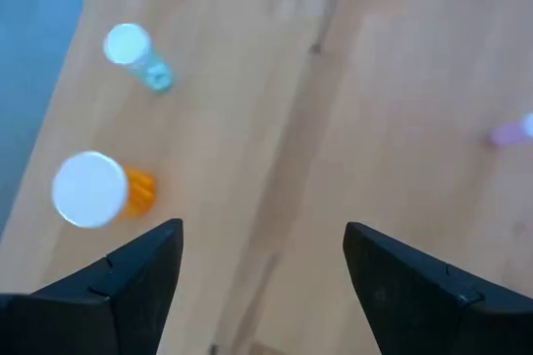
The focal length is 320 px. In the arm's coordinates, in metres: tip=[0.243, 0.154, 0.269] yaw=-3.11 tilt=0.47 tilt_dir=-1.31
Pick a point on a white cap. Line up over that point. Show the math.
White cap: at (89, 193)
Where the gripper would land: (272, 220)
Offset right in the image: about -0.107 m
Offset up in the image: about 0.020 m
Image right, in the arm's axes = (cos(yaw), sin(yaw)) = (cos(-3.11), sin(-3.11)) = (-1.000, -0.032)
Image up, in the arm's axes = (-sin(yaw), cos(yaw)) = (0.032, -1.000)
Move = offset right * image right + offset up * image up = -0.107 * (-1.000, -0.032) + 0.020 * (0.032, -1.000) = (0.108, -0.017) m
Goal = tip + move = (0.243, 0.154) + (0.108, -0.017) = (0.351, 0.137) m
Distance to move = sqrt(0.108^2 + (-0.017)^2) = 0.109 m
Lined up before moving (within 0.02 m)? 0.109 >= 0.02, so no
